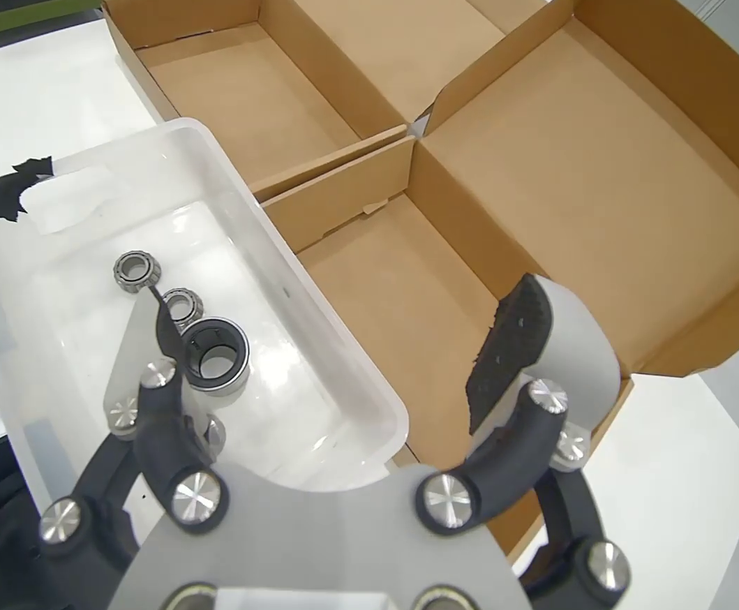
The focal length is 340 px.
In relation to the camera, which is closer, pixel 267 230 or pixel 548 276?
pixel 267 230

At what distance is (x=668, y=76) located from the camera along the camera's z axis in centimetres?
29.4

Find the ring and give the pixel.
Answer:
[217,355]

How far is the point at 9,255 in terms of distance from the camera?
24.2cm

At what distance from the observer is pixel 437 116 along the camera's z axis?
0.329 metres

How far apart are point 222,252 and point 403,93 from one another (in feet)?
0.887

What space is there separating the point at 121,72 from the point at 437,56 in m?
0.393

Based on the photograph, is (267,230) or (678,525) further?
(678,525)

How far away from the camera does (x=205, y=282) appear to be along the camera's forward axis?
0.307 m

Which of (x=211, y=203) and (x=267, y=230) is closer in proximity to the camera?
(x=267, y=230)

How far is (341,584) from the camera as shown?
0.175 ft

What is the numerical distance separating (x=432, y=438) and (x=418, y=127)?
0.316 m

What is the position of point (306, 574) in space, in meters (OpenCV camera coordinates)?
(-0.010, 0.042, 0.054)

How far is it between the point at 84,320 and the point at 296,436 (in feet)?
0.693

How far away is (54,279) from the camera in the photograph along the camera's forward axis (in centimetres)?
26.7

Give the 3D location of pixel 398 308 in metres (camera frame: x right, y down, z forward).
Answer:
(0.028, 0.004, 0.353)

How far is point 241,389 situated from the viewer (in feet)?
0.950

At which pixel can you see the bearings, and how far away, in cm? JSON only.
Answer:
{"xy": [138, 269], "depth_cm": 28.6}

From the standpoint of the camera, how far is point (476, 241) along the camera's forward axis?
0.370 metres
